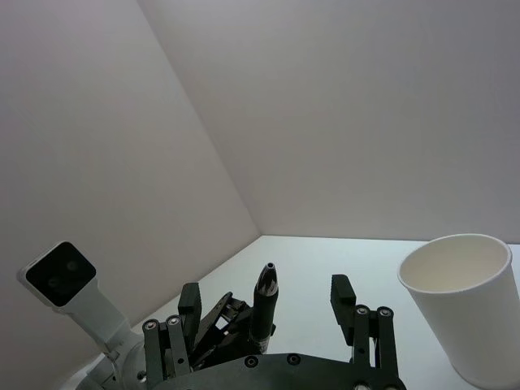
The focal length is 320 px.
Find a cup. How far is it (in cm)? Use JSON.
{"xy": [463, 301], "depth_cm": 23.8}
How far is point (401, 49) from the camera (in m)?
0.41
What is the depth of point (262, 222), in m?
0.97
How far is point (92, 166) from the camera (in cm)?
78.6
